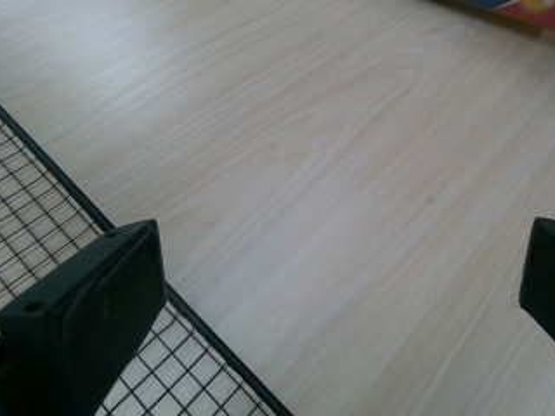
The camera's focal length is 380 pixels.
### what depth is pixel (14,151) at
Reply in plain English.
Estimated at 0.253 m.

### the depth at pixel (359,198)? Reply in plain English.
Its depth is about 0.248 m.

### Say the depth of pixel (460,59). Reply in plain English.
Depth: 0.319 m.

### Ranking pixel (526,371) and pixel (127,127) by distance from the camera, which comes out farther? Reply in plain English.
Pixel (127,127) is farther.

